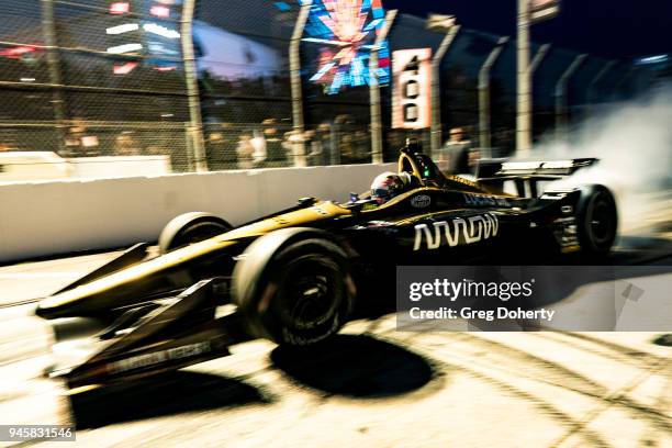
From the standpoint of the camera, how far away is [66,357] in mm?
2590

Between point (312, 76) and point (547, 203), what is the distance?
227 inches

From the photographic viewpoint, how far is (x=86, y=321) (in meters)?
2.97

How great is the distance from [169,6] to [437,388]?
7.31 meters

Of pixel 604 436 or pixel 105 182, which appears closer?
pixel 604 436

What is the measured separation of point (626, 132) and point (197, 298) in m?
17.8

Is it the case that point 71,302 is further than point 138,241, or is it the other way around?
point 138,241

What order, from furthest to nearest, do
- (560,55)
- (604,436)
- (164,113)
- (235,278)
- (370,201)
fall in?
(560,55) → (164,113) → (370,201) → (235,278) → (604,436)

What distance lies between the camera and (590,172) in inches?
315

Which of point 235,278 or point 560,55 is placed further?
point 560,55

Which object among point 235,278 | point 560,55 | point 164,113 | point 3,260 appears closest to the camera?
point 235,278

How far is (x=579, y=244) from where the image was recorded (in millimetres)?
5215

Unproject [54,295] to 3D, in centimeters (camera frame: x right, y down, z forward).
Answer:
(-167, 43, 312)

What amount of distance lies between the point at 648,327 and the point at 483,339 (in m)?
1.11

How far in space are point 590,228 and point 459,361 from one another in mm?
2959

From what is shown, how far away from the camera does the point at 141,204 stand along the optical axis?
305 inches

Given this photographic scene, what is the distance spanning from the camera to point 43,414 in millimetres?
2582

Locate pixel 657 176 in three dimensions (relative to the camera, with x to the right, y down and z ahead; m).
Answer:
(8.44, -1.26, 13.86)

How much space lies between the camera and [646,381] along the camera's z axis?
265 centimetres

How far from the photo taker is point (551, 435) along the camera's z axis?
2197 mm

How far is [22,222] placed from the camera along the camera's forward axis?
22.2 ft

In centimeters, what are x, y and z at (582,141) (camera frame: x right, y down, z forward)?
(771, -259, 1648)

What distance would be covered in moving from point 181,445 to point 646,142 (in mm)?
17474
